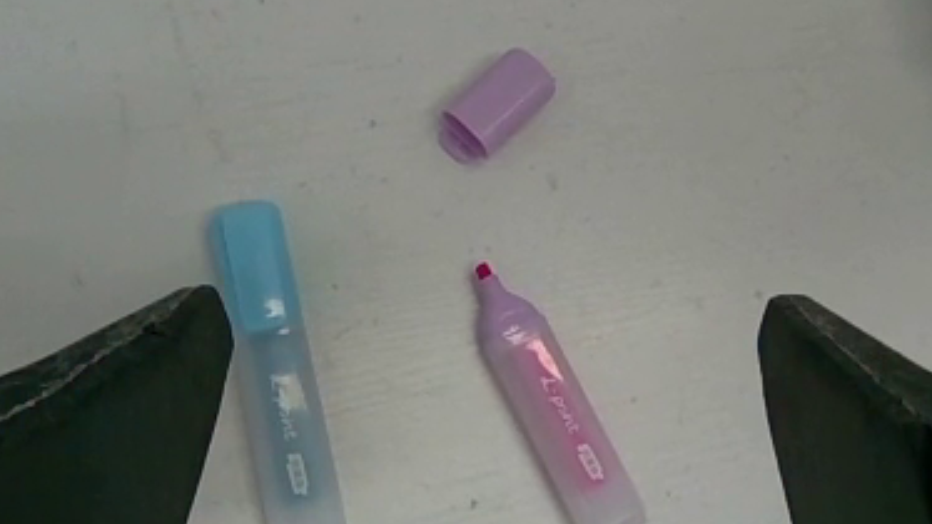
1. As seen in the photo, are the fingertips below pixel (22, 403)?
No.
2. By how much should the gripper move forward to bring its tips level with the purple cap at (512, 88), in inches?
About 6.9 in.
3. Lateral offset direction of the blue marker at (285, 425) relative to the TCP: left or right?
Left.
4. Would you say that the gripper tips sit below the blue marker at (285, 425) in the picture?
No.
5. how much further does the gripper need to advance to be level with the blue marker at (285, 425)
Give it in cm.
About 5.9 cm.
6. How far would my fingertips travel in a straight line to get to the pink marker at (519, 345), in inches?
About 7.3 in.
